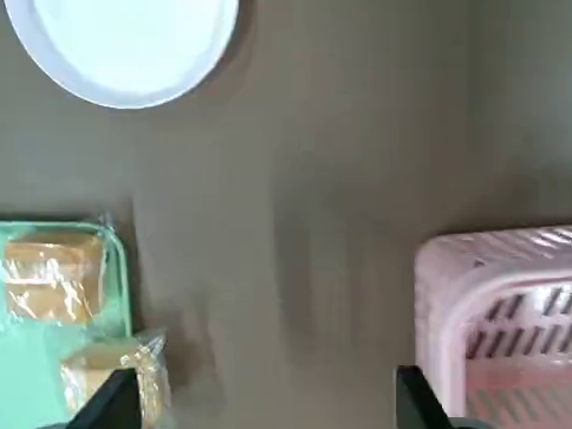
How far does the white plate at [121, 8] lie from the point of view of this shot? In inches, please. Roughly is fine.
15
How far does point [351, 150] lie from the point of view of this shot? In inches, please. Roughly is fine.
16
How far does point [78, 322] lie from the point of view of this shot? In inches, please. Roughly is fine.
16
